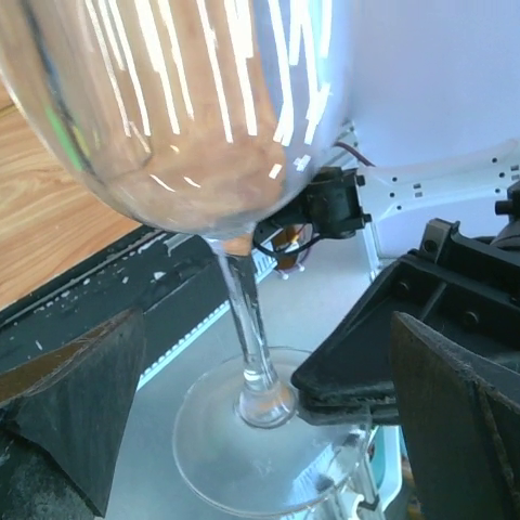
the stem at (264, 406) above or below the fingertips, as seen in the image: below
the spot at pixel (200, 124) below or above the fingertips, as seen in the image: above
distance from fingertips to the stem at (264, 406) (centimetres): 2.8
